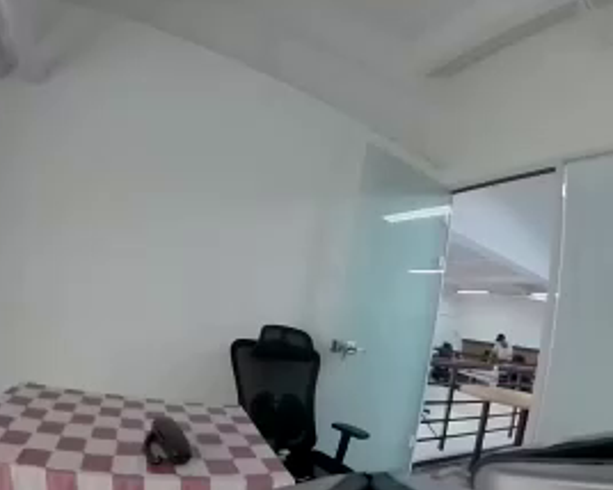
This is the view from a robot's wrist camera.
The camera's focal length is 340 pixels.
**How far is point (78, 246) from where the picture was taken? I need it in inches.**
The estimated depth of point (78, 246) from the camera is 61.0 in.

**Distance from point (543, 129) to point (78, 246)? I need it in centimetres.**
The distance of point (78, 246) from point (543, 129) is about 279.8 cm.

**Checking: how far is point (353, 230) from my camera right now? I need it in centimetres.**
Relative to the camera, point (353, 230) sits at a depth of 221.4 cm.

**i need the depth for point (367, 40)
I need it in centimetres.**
Along the camera's viewing axis, point (367, 40) is 262.0 cm out.

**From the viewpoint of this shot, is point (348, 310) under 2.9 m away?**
Yes

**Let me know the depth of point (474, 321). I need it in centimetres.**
Point (474, 321) lies at roughly 331.3 cm from the camera.

